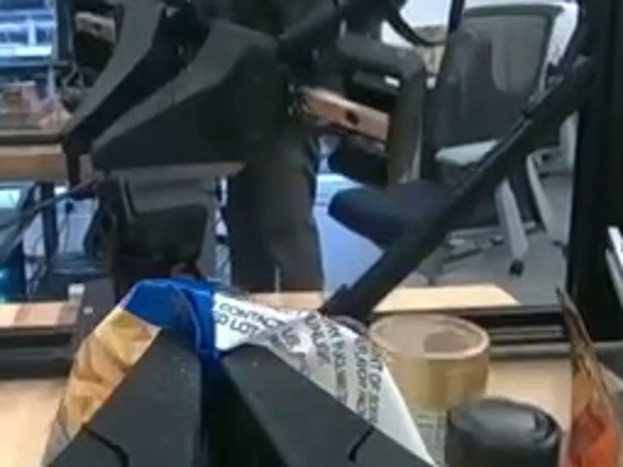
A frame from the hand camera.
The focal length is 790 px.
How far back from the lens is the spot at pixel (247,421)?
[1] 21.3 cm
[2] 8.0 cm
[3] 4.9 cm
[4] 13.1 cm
2
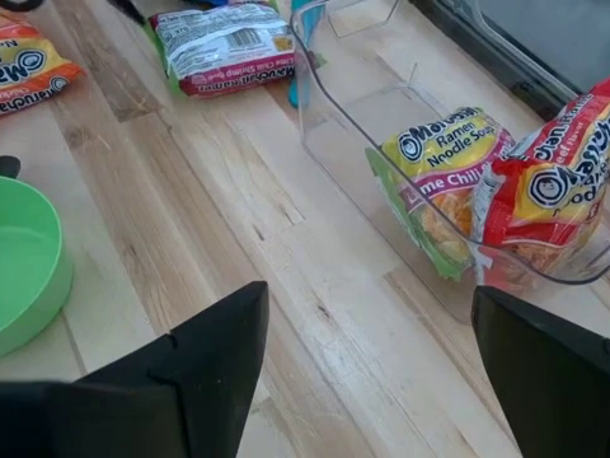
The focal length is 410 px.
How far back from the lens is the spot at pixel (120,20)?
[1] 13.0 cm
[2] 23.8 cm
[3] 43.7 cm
3
